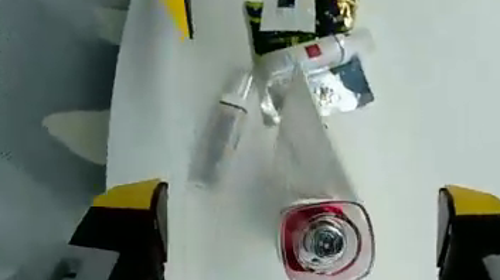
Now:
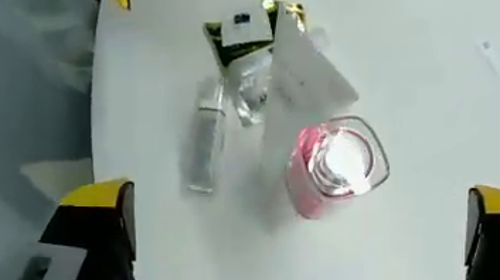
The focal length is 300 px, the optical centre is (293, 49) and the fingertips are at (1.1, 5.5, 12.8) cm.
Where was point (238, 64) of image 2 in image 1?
[271, 58]
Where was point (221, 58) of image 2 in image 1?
[255, 45]
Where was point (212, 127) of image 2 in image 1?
[230, 125]
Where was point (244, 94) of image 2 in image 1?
[271, 89]
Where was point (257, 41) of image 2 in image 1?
[297, 32]
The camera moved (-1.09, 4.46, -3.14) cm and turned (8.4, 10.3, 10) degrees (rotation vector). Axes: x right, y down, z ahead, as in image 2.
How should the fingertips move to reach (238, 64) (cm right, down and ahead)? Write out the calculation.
In image 1: (271, 58)
Lens distortion: small
Without the rotation = (271, 58) rotated by (-8.4, -10.3, -10) degrees = (221, 112)
Disparity in y = 112 − 64 = 48 px
Pixels from centre = 112 − 49 = 63 px
Depth = (focal length × move down − pixels from centre × move ahead) / disparity = (300 × 4.46 − 63 × (-3.14)) / 48 = (1338 − (-197.82)) / 48 = 1535.82 / 48 = 32.0 cm
Right of the camera = (x − centre x) × depth / focal length = (238 − 293) × 32.0 / 300 = -5.9 cm
Down from the camera = (y − centre y) × depth / focal length = (64 − 49) × 32.0 / 300 = 1.6 cm
From the fingertips = (right, down, depth) − fingertips = (-5.9, 1.6, 32.0) − (1.1, 5.5, 12.8) = (-7.0, -3.9, 19.2) cm
Between the fingers? no
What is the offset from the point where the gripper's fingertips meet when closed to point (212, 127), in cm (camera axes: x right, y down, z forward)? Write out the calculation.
In image 1: (230, 125)
Lens distortion: small
Without the rotation = (230, 125) rotated by (-8.4, -10.3, -10) degrees = (186, 196)
Disparity in y = 196 − 127 = 69 px
Pixels from centre = 196 − 49 = 147 px
Depth = (focal length × move down − pixels from centre × move ahead) / disparity = (300 × 4.46 − 147 × (-3.14)) / 69 = (1338 − (-461.58)) / 69 = 1799.58 / 69 = 26.1 cm
Right of the camera ≈ -7.4 cm
Down from the camera ≈ 7.2 cm
From the fingertips = (right, down, depth) − fingertips = (-7.4, 7.2, 26.1) − (1.1, 5.5, 12.8) = (-8.5, 1.7, 13.3) cm
Between the fingers? no
